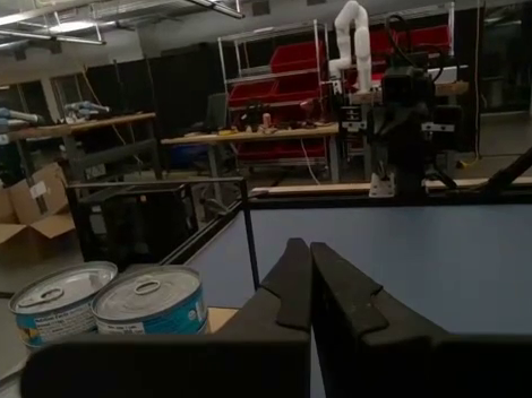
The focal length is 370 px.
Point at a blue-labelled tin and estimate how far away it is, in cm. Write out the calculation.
Pixel: (149, 303)
Edge pixels: (94, 300), (203, 300)
Apparent size = 203 - 94 = 109 px
Physical size ≈ 8.8 cm
Distance from the camera = focal length * physical size / apparent size = 370 * 8.8 / 109 = 29.9 cm
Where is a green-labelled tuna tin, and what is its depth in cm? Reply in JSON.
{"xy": [51, 303], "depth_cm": 29.5}
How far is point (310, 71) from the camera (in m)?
3.56
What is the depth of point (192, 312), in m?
0.29
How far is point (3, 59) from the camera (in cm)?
441.4
